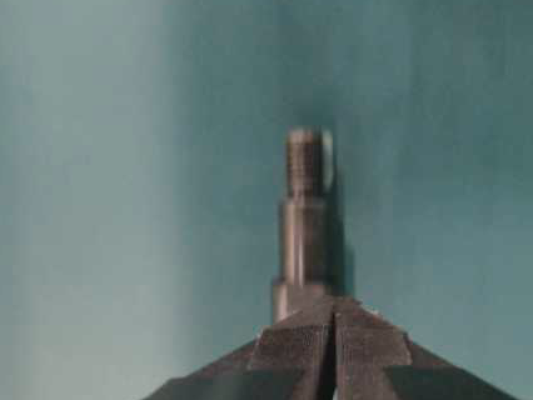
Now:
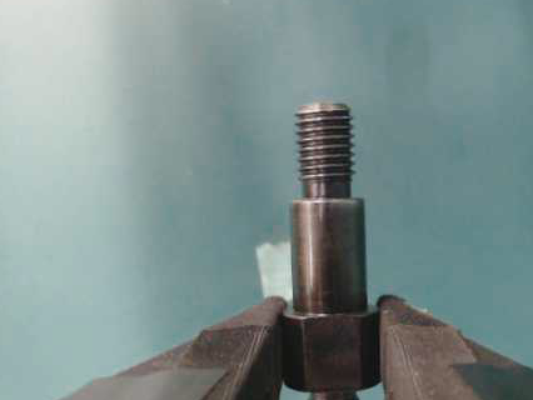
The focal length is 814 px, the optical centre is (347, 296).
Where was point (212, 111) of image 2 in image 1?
[255, 4]
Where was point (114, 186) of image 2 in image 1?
[148, 67]
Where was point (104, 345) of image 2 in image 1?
[127, 221]
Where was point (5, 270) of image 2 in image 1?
[33, 134]
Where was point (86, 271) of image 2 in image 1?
[115, 148]
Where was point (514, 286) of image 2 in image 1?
[515, 223]
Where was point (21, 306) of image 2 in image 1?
[48, 172]
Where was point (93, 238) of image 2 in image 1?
[123, 115]
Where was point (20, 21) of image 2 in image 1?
out of view
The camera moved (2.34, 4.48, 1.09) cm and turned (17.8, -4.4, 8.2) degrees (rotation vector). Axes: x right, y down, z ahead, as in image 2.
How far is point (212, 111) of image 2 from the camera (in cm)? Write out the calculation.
Same point in image 1: (255, 4)
Lens distortion: small
Corrected for the turn = (255, 4) rotated by (-17.8, 4.4, -8.2) degrees = (301, 279)
Shift in y = 279 − 111 = 168 px
Pixels from centre = 279 − 296 = -17 px
Depth = (focal length × move down − pixels from centre × move ahead) ÷ shift = (814 × 4.48 − (-17) × 1.09) ÷ 168 = (3646.72 − (-18.53)) ÷ 168 = 3665.25 ÷ 168 = 21.8 cm
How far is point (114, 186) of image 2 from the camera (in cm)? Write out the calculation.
Same point in image 1: (148, 67)
Lens distortion: small
Corrected for the turn = (148, 67) rotated by (-17.8, 4.4, -8.2) degrees = (207, 351)
Shift in y = 351 − 186 = 165 px
Pixels from centre = 351 − 296 = 55 px
Depth = (focal length × move down − pixels from centre × move ahead) ÷ shift = (814 × 4.48 − 55 × 1.09) ÷ 165 = (3646.72 − 59.95) ÷ 165 = 3586.77 ÷ 165 = 21.7 cm
